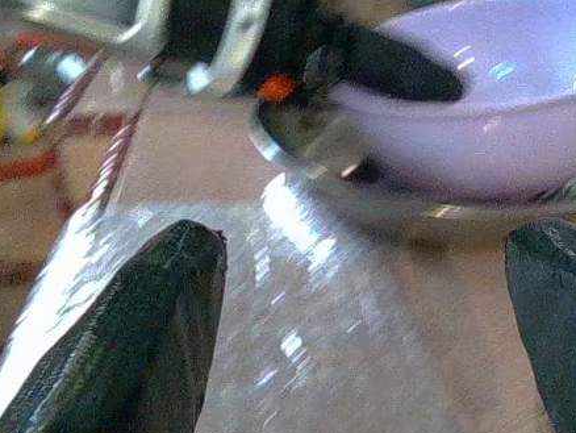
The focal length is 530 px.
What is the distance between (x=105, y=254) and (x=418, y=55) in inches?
6.19

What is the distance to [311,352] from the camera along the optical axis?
0.171 m

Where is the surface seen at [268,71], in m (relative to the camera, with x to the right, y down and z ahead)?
(-0.007, -0.058, 0.211)

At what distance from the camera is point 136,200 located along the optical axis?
0.827ft

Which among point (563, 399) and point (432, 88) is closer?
point (563, 399)

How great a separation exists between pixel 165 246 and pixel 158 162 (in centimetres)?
21.2

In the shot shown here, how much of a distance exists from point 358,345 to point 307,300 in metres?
0.027

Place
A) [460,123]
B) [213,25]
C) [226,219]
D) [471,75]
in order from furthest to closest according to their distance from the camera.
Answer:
1. [471,75]
2. [226,219]
3. [213,25]
4. [460,123]

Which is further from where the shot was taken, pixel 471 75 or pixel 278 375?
pixel 471 75

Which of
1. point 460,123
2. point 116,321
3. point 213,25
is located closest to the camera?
point 116,321

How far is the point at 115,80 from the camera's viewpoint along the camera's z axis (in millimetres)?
403

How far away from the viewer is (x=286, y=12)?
202 millimetres

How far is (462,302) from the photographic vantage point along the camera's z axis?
0.190 m

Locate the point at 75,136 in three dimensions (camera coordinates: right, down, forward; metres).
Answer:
(-0.129, -0.049, 0.333)

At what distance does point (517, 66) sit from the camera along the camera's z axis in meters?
0.273

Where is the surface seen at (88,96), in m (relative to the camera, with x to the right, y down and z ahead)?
(-0.138, -0.083, 0.375)

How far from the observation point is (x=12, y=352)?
0.179 metres

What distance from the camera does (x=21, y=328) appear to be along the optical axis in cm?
18.8

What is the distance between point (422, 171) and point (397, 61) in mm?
55

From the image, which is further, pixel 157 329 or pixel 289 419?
pixel 289 419

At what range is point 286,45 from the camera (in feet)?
0.676

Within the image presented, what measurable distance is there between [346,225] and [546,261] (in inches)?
5.95

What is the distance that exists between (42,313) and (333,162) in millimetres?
138
